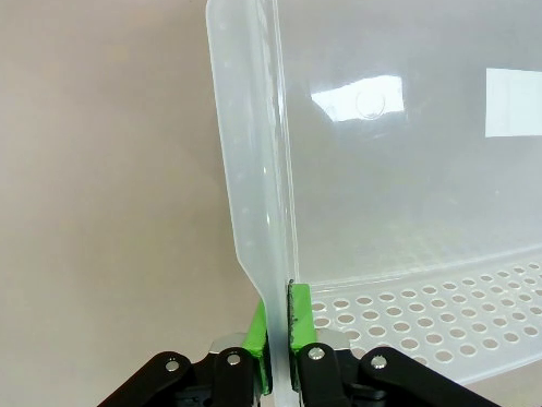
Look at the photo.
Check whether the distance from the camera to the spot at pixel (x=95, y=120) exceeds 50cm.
No.
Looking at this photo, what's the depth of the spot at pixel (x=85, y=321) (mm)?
274
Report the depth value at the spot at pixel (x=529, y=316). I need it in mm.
160
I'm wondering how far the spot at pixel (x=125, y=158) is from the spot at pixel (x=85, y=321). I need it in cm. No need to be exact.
14
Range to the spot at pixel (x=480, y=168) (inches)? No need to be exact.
8
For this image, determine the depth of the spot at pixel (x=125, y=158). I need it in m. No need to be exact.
0.22
